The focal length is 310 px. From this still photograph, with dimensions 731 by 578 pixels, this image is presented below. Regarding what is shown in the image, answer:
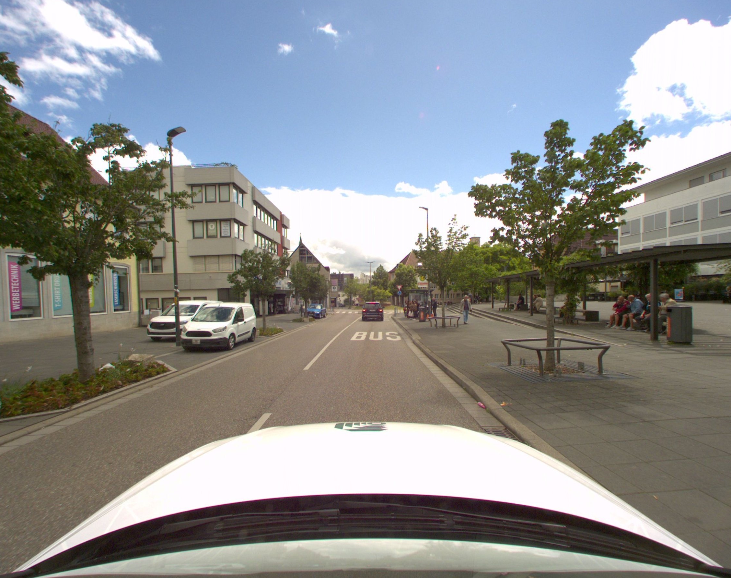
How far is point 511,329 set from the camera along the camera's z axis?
14.4 metres

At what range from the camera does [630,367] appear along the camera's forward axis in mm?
6290

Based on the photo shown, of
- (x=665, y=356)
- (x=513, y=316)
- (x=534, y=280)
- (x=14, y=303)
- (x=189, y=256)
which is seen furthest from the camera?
(x=189, y=256)

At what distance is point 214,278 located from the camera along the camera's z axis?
1095 inches

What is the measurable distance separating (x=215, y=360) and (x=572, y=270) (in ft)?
47.9

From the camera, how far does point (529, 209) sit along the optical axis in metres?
6.12

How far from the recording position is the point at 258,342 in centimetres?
1361

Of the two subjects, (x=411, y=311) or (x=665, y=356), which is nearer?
(x=665, y=356)

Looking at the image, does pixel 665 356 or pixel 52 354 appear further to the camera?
pixel 52 354

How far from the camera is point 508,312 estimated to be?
75.9ft

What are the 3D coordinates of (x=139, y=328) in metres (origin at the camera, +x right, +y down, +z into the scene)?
(-14.77, 2.54, 19.97)

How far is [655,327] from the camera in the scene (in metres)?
9.46

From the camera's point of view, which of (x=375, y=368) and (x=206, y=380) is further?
(x=375, y=368)

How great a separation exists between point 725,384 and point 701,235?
39096mm

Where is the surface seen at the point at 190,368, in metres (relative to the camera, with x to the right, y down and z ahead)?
(-4.50, 2.01, 7.84)

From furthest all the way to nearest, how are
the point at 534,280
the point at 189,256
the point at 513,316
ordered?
the point at 189,256, the point at 534,280, the point at 513,316

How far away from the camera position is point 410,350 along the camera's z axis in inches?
413

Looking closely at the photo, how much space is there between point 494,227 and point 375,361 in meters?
4.31

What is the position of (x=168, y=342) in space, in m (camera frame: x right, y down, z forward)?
(-8.46, 2.28, 13.13)

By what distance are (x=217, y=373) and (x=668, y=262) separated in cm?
1601

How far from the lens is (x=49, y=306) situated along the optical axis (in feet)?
46.6

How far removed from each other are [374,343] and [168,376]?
741 cm

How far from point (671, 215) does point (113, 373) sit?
48.6 metres
